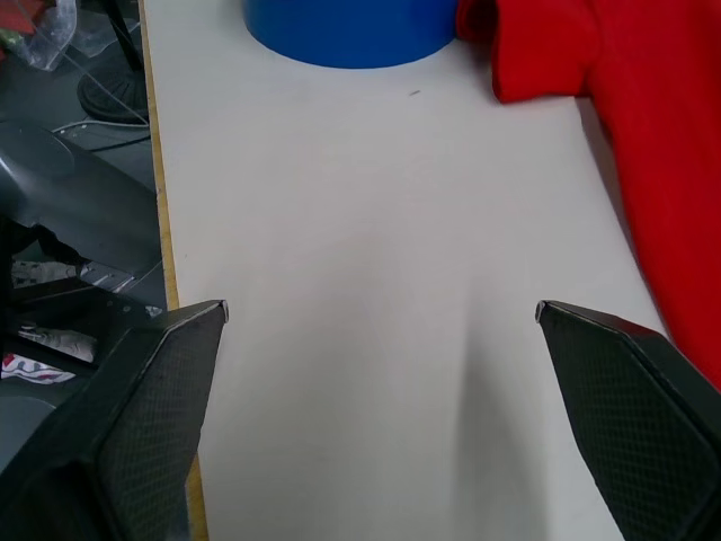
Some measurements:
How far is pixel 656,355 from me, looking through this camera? 66 millimetres
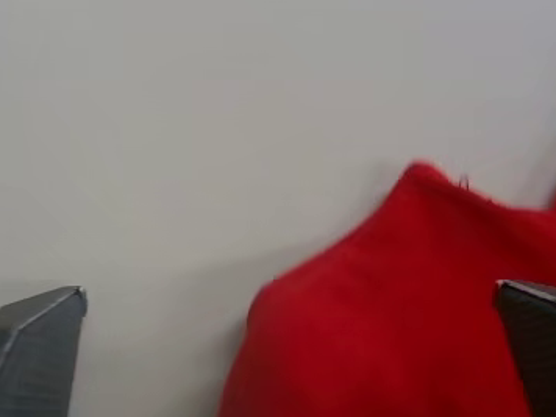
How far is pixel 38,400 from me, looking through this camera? 73 millimetres
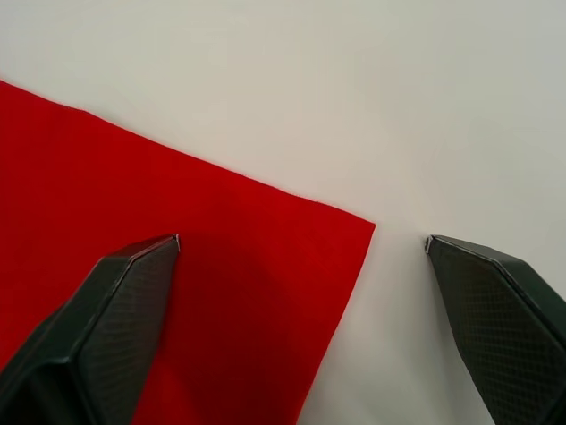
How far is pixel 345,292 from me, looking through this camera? 100 millimetres
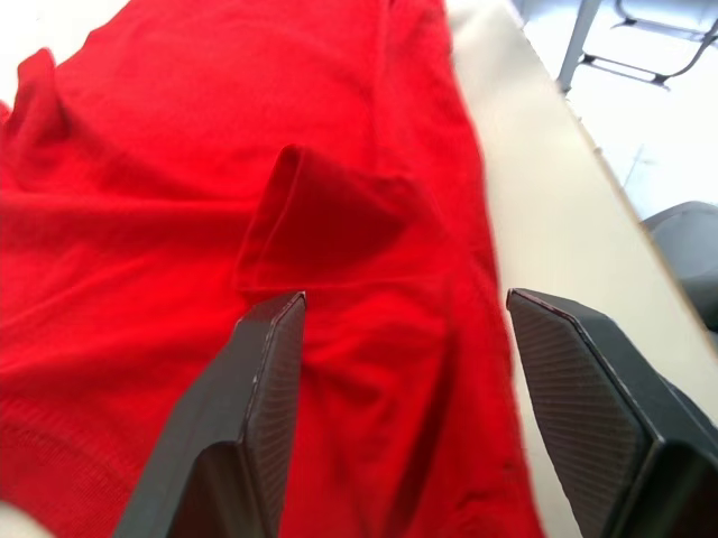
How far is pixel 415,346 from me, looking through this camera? 120 millimetres
